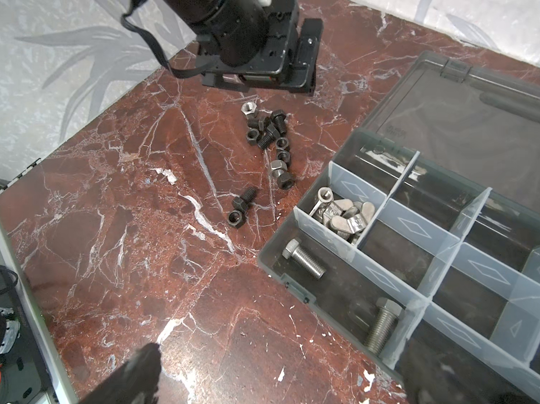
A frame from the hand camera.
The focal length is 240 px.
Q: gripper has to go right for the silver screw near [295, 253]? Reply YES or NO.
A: YES.
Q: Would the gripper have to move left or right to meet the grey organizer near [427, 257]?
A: Right.
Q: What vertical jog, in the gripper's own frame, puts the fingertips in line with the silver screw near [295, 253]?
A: 7.2 cm down.
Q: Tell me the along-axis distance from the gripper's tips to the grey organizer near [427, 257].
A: 15.9 cm.
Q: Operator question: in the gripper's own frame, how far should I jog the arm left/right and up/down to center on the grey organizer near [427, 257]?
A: 16.9 cm right, then 7.3 cm down.
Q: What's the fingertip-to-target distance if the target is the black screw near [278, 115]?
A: 33.1 cm.
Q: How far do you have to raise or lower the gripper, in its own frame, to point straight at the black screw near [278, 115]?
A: 5.0 cm up.
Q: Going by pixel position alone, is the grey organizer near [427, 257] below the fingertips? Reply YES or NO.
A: NO.
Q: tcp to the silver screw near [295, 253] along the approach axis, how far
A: 16.7 cm.
